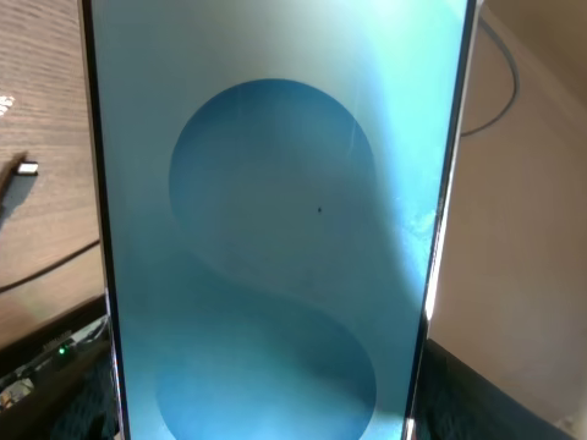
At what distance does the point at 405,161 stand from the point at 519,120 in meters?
0.800

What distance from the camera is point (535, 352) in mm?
844

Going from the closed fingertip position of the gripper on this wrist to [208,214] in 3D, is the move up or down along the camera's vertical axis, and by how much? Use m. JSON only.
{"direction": "up", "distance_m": 0.035}

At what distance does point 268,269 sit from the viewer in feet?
0.271

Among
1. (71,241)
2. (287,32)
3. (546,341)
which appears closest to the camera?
(287,32)

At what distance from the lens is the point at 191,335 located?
0.281 feet

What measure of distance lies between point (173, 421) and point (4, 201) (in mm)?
167

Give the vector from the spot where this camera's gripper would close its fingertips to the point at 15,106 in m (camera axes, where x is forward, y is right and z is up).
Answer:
(0.055, -0.103, 0.079)

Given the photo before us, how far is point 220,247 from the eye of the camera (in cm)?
8.1

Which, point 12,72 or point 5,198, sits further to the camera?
point 5,198

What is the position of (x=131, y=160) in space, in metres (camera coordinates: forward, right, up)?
(0.075, -0.031, 0.011)

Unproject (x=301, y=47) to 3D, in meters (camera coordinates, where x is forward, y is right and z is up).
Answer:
(0.071, 0.001, 0.031)

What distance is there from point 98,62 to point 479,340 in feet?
3.095

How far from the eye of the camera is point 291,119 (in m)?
0.075

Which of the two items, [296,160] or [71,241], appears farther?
[71,241]

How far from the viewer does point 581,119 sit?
731 mm

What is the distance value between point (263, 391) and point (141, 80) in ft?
0.233

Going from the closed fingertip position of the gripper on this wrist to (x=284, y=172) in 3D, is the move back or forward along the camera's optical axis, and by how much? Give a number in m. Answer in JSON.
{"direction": "back", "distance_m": 0.017}

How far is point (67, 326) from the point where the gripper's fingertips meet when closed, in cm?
48.6

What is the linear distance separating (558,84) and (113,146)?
855 millimetres

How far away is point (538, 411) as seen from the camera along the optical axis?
2.854 ft

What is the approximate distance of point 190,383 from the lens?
0.291 feet

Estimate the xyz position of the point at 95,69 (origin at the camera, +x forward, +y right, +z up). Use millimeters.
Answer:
(71, -37, 28)

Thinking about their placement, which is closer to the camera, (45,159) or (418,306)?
(418,306)

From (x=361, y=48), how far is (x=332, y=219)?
0.032 metres

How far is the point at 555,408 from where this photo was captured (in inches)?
33.99

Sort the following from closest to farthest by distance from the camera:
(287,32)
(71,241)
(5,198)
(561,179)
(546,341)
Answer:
(287,32)
(5,198)
(71,241)
(561,179)
(546,341)
